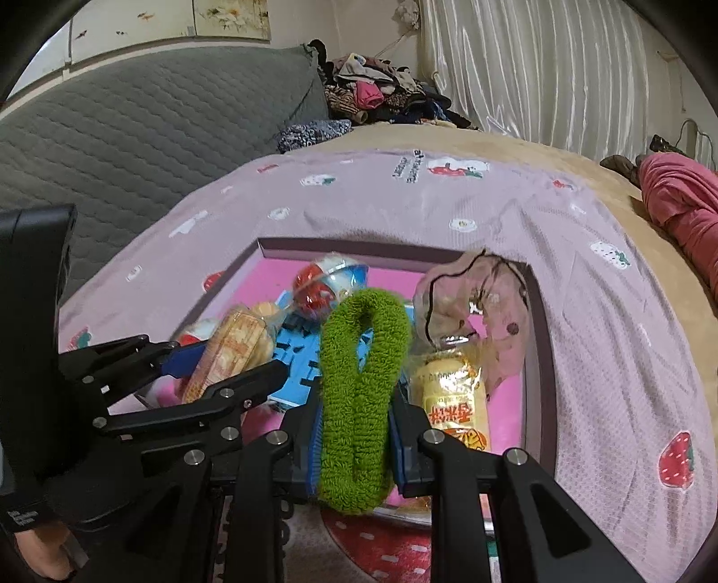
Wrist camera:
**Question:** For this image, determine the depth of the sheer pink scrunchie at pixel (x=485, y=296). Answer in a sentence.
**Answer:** In this image, the depth of the sheer pink scrunchie at pixel (x=485, y=296) is roughly 0.168 meters.

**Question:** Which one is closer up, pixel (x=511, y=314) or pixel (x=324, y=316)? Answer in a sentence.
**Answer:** Between pixel (x=511, y=314) and pixel (x=324, y=316), the one closer to the camera is pixel (x=511, y=314).

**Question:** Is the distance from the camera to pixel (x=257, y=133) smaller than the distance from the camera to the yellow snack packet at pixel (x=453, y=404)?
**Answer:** No

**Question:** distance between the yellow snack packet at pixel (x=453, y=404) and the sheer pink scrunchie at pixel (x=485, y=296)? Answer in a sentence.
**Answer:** The segment joining the yellow snack packet at pixel (x=453, y=404) and the sheer pink scrunchie at pixel (x=485, y=296) has a length of 0.077 meters.

